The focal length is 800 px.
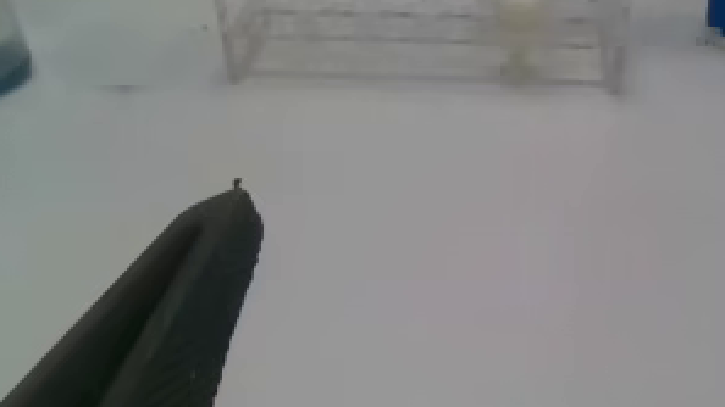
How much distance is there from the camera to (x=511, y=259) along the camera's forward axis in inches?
14.00

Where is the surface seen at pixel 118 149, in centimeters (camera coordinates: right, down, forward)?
(-12.7, -2.8, 45.4)

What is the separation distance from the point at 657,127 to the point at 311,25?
0.749 ft

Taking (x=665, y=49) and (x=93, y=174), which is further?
(x=665, y=49)

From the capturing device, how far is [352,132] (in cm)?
45.0

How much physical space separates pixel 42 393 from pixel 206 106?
1.350ft

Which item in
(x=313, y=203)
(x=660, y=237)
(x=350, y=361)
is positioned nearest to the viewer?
(x=350, y=361)

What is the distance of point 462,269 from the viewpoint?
0.354 m

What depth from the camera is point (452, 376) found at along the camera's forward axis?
0.306 meters

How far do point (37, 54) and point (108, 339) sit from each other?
1.645ft

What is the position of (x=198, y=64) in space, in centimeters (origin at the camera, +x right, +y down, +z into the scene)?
(-9.9, -8.6, 52.6)

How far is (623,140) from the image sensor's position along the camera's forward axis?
42.6 cm

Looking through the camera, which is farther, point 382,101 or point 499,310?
point 382,101

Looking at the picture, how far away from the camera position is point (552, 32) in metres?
0.476

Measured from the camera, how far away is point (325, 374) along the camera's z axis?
31.4 centimetres

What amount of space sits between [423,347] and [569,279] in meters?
0.076

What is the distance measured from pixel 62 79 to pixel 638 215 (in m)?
0.357

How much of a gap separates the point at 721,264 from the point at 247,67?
307 millimetres

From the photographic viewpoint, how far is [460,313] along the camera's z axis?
1.094 ft

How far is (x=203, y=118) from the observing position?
1.553 feet

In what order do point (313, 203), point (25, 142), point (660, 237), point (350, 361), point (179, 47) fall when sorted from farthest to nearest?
point (179, 47), point (25, 142), point (313, 203), point (660, 237), point (350, 361)

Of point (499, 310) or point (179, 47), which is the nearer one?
point (499, 310)

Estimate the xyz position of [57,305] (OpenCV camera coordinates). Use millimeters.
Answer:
(-128, 45, 360)
